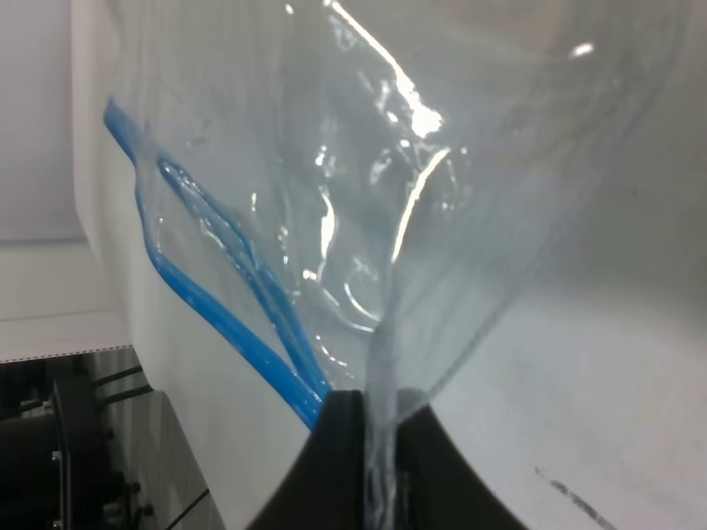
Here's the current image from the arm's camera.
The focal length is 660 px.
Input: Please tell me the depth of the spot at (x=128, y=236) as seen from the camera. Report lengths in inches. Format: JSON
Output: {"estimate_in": 19.1}
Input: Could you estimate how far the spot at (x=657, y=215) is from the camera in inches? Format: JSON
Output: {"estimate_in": 5.3}
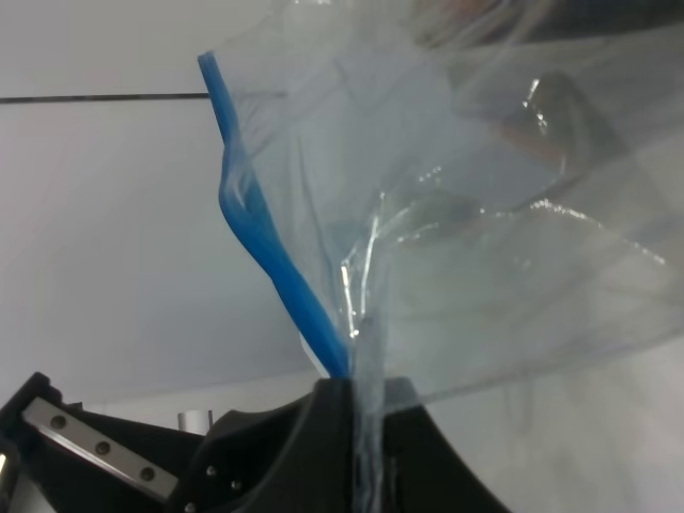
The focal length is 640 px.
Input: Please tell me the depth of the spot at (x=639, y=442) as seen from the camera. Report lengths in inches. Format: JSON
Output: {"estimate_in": 11.8}
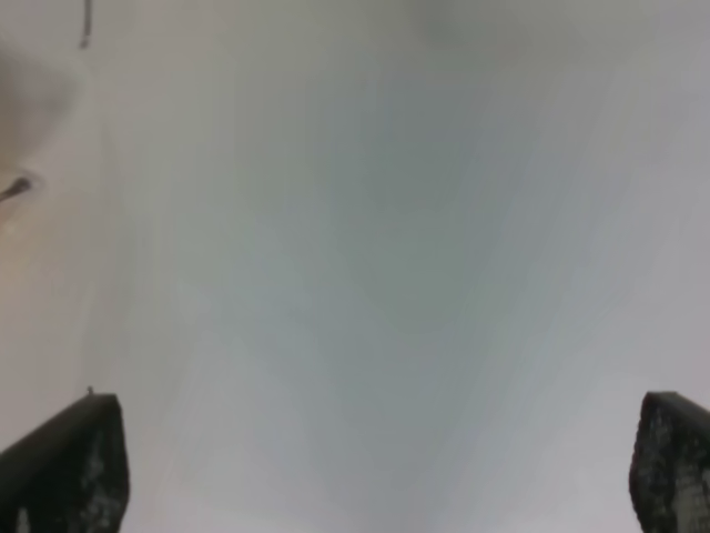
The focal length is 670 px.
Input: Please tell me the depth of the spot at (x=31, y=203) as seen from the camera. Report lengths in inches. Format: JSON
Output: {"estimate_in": 11.0}
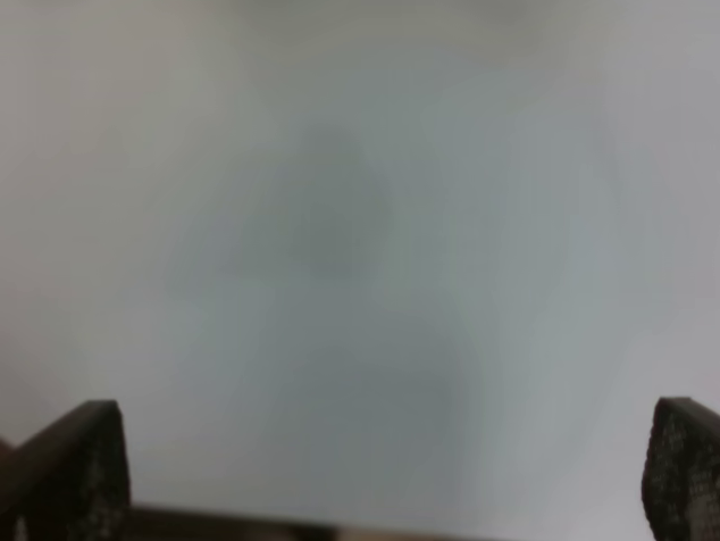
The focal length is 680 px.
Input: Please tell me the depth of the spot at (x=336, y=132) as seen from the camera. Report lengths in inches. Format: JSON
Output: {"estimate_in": 11.4}
